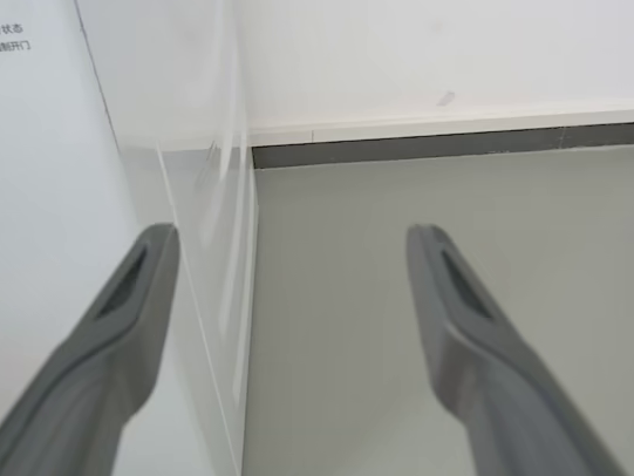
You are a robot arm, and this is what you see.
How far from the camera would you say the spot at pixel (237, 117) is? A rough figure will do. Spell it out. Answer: six hundred seventy-two millimetres
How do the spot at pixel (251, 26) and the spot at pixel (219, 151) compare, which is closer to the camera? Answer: the spot at pixel (219, 151)
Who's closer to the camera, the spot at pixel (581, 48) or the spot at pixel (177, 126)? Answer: the spot at pixel (177, 126)
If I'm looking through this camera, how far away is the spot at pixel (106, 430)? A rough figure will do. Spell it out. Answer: seventy-eight millimetres
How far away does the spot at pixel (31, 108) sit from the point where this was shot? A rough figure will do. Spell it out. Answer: two hundred twenty-two millimetres
